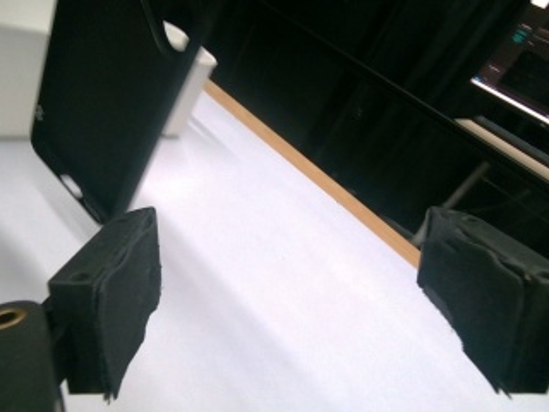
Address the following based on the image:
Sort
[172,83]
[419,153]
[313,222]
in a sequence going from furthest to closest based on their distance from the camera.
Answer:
[419,153] > [313,222] > [172,83]

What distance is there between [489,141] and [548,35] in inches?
23.24

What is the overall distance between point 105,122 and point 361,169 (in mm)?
2070

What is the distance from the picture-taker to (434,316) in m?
0.382

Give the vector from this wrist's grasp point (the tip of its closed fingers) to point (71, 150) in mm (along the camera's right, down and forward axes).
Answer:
(-109, -38, 75)

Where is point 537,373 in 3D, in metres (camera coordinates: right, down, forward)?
(0.045, 0.029, 0.065)

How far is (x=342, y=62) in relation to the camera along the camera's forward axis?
1.203 metres

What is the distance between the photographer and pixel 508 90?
4.732 feet

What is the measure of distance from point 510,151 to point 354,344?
3.521ft

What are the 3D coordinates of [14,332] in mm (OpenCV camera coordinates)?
(-40, 19, 55)

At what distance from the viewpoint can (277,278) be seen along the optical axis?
0.316 meters

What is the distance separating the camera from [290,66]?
5.116 feet

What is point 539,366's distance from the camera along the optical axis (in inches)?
2.54

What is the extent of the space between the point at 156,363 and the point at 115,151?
121 mm

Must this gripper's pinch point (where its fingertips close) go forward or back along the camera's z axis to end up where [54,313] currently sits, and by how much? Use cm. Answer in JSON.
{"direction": "back", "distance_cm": 5.0}

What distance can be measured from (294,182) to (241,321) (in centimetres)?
24.6

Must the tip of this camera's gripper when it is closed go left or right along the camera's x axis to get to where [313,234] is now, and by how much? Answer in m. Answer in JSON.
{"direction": "right", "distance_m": 0.037}

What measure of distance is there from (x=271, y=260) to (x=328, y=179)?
28.5 cm

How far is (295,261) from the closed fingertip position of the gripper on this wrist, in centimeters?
23.9

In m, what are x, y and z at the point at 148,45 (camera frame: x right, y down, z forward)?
(-0.051, -0.065, 0.147)

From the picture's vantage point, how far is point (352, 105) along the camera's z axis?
152.8cm

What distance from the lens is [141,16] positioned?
0.146 m

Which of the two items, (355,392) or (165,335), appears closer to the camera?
(165,335)

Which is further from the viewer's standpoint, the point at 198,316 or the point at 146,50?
the point at 198,316

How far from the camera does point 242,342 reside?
249mm

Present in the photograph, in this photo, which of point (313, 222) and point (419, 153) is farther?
point (419, 153)

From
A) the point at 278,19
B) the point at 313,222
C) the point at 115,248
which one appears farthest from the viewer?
the point at 278,19
